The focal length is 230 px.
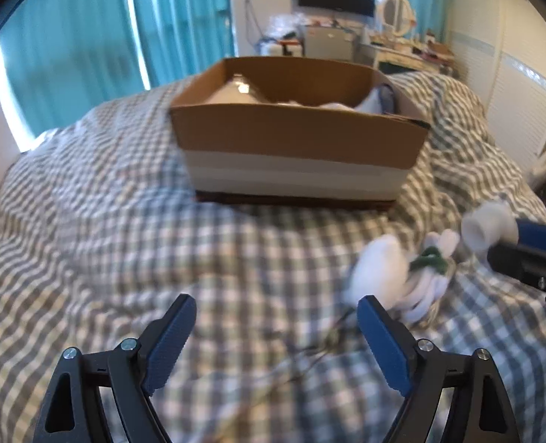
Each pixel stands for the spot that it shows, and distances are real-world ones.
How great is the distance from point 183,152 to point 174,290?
0.373 ft

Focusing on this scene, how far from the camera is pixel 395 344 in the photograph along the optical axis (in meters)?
0.067

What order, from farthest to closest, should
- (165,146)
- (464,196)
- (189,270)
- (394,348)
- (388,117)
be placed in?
(165,146)
(464,196)
(189,270)
(388,117)
(394,348)

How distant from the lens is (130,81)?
1.420 meters

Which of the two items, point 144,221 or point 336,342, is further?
point 144,221

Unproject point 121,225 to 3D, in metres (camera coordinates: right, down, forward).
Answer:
(-0.150, 0.002, 0.194)

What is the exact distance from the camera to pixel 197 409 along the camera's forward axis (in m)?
0.093

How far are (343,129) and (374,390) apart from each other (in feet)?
0.606

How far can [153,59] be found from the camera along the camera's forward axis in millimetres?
1551

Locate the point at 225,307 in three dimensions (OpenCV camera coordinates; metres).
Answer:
(-0.034, 0.062, 0.155)

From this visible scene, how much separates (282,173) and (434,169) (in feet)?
0.759

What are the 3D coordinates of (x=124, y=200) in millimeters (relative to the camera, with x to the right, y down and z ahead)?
(-170, -27, 224)

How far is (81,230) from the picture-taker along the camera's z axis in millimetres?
203

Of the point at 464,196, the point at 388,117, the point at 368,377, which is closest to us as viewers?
the point at 368,377

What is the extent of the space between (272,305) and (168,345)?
104 millimetres

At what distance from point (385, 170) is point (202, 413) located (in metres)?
0.225

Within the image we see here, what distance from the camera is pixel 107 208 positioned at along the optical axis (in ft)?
0.697

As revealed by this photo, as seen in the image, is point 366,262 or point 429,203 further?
point 429,203

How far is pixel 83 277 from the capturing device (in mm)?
174

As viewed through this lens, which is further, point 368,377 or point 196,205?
point 196,205

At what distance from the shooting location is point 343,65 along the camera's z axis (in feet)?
0.841

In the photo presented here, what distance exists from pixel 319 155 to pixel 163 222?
0.490ft

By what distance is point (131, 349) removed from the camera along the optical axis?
61 millimetres
